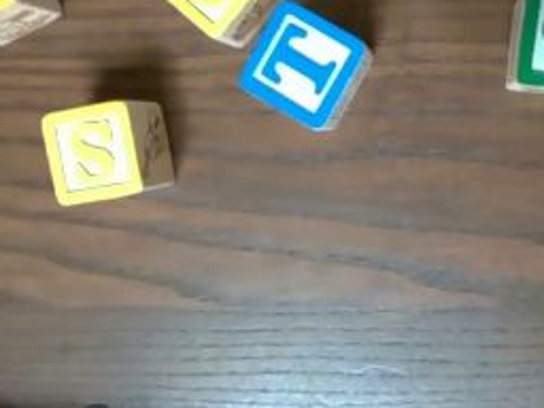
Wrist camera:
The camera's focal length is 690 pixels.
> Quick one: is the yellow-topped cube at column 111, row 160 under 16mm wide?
No.
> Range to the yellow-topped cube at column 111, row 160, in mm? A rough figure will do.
Around 219mm.
